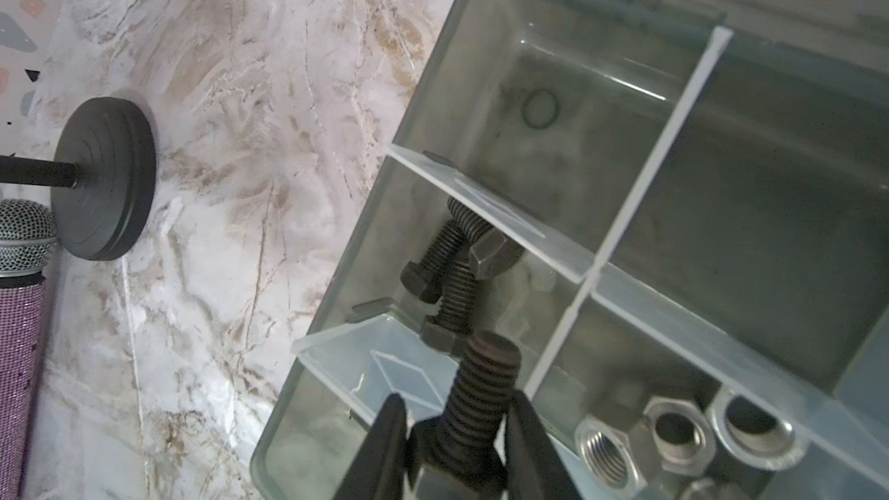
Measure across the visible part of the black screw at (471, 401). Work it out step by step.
True size ≈ 1.3 cm
Edge pixels: (449, 393), (504, 413)
Apparent size = √((504 - 449)² + (413 - 393)²) = 59 px
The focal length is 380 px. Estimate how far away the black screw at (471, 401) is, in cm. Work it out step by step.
Distance from the camera = focal length · true size / apparent size = 380 · 1.3 / 59 = 8.4 cm
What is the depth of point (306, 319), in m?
0.205
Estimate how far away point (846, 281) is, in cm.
11.3
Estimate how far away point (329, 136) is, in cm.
20.6
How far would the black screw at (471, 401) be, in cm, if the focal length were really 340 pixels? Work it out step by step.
Distance from the camera = focal length · true size / apparent size = 340 · 1.3 / 59 = 7.5 cm
